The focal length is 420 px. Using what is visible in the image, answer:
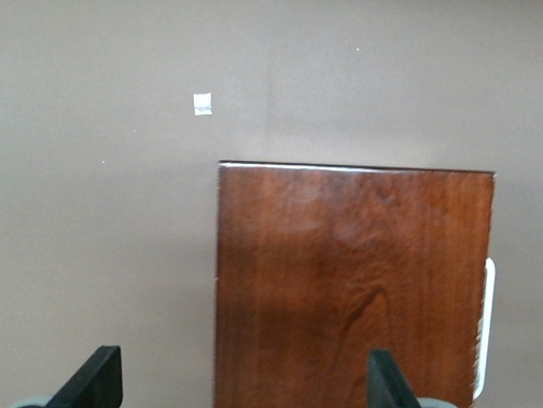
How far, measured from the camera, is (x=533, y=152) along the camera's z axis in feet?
1.907

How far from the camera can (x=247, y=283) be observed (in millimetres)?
397

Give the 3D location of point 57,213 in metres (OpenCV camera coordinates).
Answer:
(-0.314, 0.013, 0.610)

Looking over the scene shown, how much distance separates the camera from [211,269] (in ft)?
2.010

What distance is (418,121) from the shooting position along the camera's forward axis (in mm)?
581

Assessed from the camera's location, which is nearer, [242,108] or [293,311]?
[293,311]

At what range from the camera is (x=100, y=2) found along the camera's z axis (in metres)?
0.575

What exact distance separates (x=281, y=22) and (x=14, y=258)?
520 millimetres

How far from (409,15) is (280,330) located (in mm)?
451

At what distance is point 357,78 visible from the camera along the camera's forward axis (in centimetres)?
57.7

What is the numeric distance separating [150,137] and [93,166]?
94mm

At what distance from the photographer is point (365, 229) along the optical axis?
0.389 meters

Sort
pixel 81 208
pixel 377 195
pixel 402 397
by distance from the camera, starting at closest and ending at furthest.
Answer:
pixel 402 397
pixel 377 195
pixel 81 208

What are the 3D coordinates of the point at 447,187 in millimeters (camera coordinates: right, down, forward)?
(162, -15, 383)

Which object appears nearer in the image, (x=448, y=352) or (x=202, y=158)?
(x=448, y=352)

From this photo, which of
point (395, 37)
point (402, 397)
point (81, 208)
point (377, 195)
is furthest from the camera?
point (81, 208)

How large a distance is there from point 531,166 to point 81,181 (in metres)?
0.644

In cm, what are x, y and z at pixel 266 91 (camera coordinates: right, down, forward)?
(-0.7, -15.7, 58.2)

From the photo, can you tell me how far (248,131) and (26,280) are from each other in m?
0.400

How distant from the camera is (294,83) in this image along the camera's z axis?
0.580m

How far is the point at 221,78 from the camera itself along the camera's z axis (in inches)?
22.91

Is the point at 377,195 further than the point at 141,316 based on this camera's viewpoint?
No

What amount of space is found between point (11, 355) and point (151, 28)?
0.533m
